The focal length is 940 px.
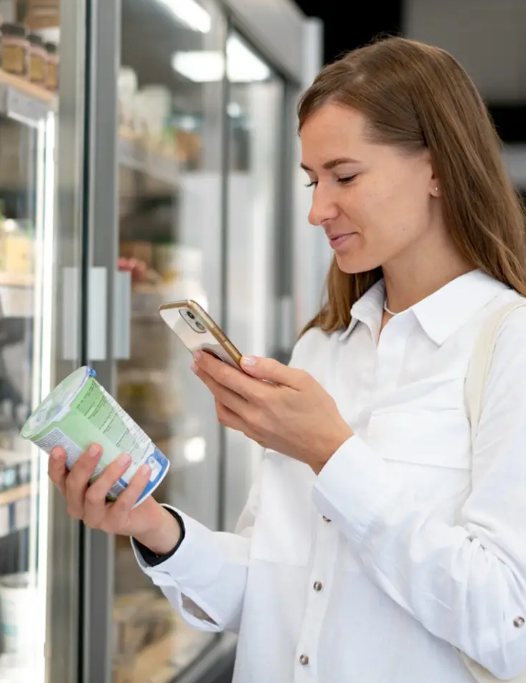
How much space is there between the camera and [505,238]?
1.36m

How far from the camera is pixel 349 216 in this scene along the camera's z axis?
1317 millimetres

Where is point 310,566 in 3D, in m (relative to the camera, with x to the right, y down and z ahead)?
(0.07, 0.32, 1.32)

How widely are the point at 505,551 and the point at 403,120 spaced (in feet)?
1.95

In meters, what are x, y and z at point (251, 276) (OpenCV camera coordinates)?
(-0.05, -0.25, 3.64)

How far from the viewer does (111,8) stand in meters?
2.07

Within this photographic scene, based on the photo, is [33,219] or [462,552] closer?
[462,552]

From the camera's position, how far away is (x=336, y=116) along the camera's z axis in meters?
1.31

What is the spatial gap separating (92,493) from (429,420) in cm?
45

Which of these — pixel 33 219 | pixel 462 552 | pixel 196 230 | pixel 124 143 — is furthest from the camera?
pixel 196 230

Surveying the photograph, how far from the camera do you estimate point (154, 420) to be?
2850 mm

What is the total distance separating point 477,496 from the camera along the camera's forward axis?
116 cm

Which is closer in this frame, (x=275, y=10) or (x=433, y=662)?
(x=433, y=662)

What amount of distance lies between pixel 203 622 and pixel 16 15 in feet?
4.27

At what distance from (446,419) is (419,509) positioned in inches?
6.0

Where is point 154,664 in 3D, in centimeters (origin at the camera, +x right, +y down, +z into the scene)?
(-31, 93, 271)

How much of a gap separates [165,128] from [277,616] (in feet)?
6.25

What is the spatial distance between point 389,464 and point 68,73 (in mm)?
1214

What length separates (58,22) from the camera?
79.1 inches

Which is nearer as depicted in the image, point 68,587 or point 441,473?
point 441,473

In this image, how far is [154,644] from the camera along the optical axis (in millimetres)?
2829

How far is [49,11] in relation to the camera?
201cm

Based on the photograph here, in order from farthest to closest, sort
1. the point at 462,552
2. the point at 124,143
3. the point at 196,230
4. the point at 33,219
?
the point at 196,230 → the point at 124,143 → the point at 33,219 → the point at 462,552
